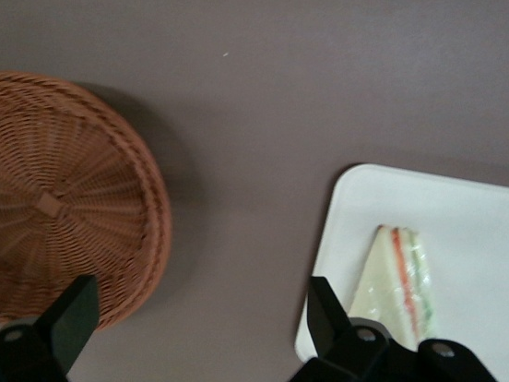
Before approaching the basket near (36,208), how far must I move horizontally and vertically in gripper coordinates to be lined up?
Left 210 mm; down 37 mm.

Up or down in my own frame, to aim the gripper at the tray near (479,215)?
Down.

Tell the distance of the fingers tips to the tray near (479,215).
363 mm.

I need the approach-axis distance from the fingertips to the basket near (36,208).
241 mm.

